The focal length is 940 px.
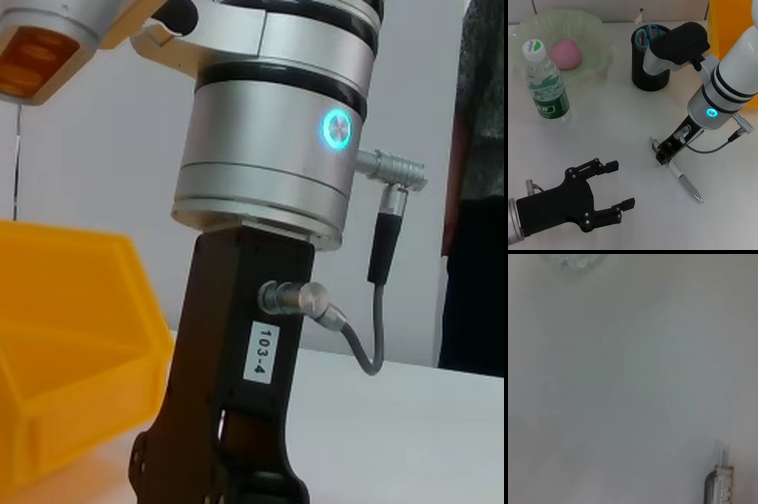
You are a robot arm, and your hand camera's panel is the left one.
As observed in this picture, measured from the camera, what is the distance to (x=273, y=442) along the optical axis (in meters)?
0.288

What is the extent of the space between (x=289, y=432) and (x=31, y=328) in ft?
0.563

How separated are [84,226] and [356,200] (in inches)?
10.10

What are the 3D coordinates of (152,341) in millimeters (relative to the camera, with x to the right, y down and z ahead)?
(-54, 49, 509)

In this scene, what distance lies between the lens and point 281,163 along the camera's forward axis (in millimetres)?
286

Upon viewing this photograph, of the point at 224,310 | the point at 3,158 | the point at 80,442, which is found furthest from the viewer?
the point at 3,158

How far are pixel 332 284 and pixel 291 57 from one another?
56.3 centimetres

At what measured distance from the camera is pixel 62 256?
529 mm

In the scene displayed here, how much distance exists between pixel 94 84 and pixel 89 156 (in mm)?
68

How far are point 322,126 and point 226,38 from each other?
0.041 m

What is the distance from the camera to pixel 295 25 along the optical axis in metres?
0.290

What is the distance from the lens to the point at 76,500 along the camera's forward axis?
46.4cm

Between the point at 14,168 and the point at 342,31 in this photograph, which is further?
the point at 14,168

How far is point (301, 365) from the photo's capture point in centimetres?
75.2

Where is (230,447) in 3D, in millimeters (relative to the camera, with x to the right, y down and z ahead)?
(-7, 60, 289)

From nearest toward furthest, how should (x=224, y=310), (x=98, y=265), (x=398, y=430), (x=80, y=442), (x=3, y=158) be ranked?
(x=224, y=310)
(x=80, y=442)
(x=98, y=265)
(x=398, y=430)
(x=3, y=158)

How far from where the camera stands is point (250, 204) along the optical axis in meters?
0.286

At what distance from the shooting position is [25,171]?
0.886m

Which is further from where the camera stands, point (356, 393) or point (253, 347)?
point (356, 393)

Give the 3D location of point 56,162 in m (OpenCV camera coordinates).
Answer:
(-0.185, -0.085, 0.879)

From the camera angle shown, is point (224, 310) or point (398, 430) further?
point (398, 430)

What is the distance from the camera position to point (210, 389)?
286 millimetres

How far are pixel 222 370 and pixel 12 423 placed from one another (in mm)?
149
